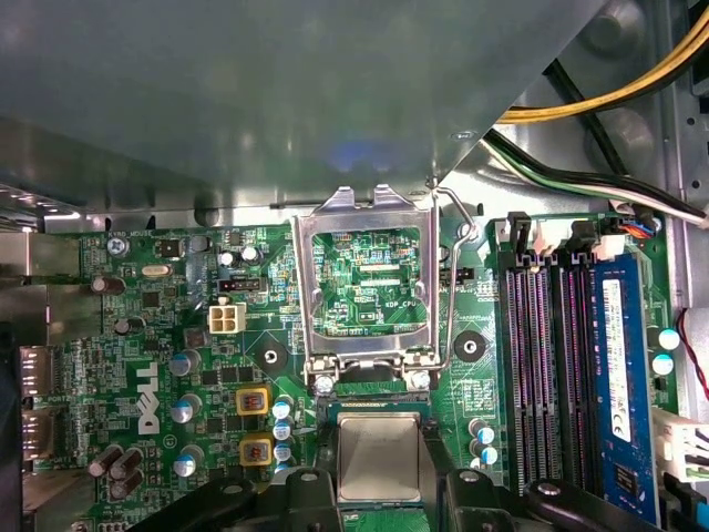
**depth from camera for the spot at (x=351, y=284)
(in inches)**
6.6 inches

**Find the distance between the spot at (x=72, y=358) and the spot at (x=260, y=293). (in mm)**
75 millimetres

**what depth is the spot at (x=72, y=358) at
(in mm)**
163 millimetres

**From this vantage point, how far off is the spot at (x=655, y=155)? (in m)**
0.183 metres

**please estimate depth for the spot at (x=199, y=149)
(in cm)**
10.3 centimetres

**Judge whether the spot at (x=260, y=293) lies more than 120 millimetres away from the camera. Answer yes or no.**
Yes

